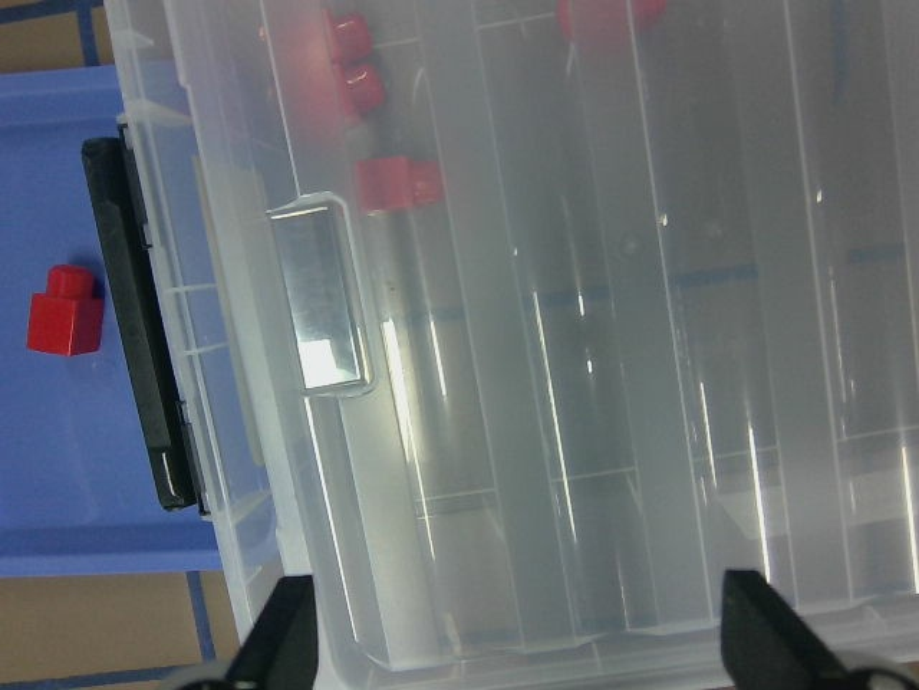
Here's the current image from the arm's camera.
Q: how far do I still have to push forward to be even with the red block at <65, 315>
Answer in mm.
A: 275 mm
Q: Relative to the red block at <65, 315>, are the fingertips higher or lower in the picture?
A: lower
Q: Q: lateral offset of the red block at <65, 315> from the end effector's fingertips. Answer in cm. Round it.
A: left 27 cm
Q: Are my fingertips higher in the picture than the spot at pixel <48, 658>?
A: yes
